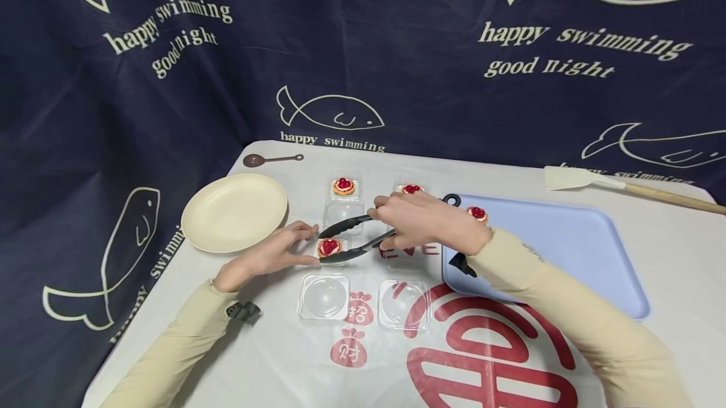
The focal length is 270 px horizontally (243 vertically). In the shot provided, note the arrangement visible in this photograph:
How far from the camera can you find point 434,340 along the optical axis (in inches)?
15.32

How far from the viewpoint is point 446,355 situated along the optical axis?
14.82 inches

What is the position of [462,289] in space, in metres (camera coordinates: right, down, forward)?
(0.166, 0.149, 0.417)

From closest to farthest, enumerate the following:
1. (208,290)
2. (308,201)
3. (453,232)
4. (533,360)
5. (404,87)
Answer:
1. (453,232)
2. (208,290)
3. (533,360)
4. (404,87)
5. (308,201)

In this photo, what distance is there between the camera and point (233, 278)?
34.6 centimetres

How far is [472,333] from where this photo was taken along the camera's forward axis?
390 mm

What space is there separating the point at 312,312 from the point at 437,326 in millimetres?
191

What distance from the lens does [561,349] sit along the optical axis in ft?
1.24

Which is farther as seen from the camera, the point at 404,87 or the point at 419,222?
the point at 404,87

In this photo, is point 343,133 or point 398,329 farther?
point 343,133

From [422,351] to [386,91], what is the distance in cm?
46.7

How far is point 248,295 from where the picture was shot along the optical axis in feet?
1.42

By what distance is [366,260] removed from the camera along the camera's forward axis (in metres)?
0.47

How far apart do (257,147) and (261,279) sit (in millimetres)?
372

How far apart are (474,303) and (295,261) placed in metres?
0.29

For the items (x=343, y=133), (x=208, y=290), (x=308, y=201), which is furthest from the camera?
(x=343, y=133)

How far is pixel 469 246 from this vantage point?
281 mm

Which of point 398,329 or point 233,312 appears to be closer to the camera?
point 233,312

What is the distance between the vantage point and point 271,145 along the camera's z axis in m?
0.66

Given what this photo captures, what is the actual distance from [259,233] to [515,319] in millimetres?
452

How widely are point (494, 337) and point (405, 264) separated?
17.0 cm

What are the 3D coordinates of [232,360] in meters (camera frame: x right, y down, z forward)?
(-0.176, 0.246, 0.378)

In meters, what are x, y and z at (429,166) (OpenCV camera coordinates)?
(0.164, -0.094, 0.602)
